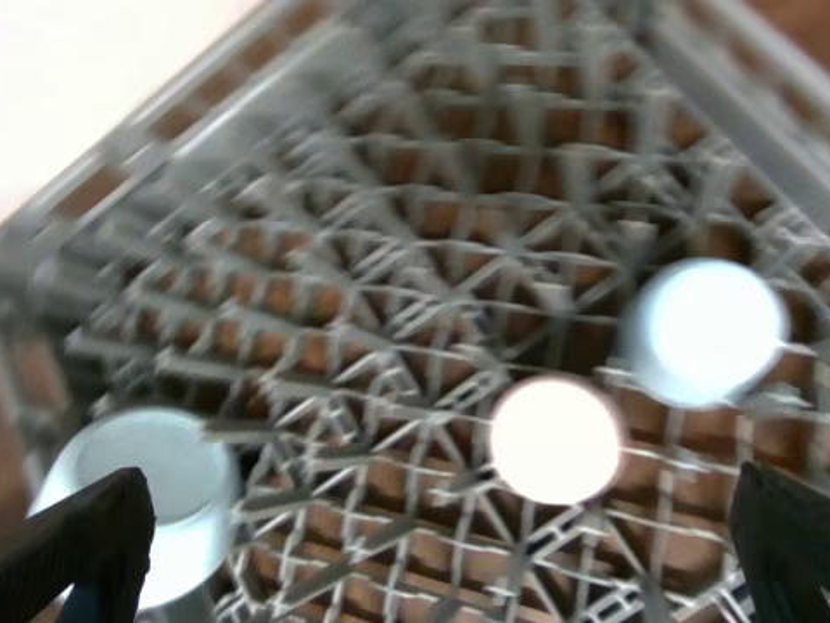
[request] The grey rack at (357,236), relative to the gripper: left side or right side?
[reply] Relative to the end effector, the grey rack at (357,236) falls on the left.
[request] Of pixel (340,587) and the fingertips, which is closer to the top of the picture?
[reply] The fingertips are nearer the top of the picture than pixel (340,587).
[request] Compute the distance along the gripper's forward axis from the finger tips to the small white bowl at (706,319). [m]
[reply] In the pointing direction, the distance still to close between the jaws and the small white bowl at (706,319) is 0.15 m.
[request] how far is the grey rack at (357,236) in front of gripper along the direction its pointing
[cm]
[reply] Ignoring sideways offset, the grey rack at (357,236) is ahead of the fingertips along the approach axis by 32 cm.
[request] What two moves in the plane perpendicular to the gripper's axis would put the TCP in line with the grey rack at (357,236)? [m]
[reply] The alignment correction needed for the grey rack at (357,236) in the tool frame is 0.07 m left and 0.05 m down.
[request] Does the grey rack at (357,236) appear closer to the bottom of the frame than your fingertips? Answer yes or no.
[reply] No.
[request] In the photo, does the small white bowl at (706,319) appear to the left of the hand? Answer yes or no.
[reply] no
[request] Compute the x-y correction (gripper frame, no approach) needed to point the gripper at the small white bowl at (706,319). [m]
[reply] In the end effector's frame, pointing the fingers straight at the small white bowl at (706,319) calls for a shift of 0.12 m right and 0.04 m down.
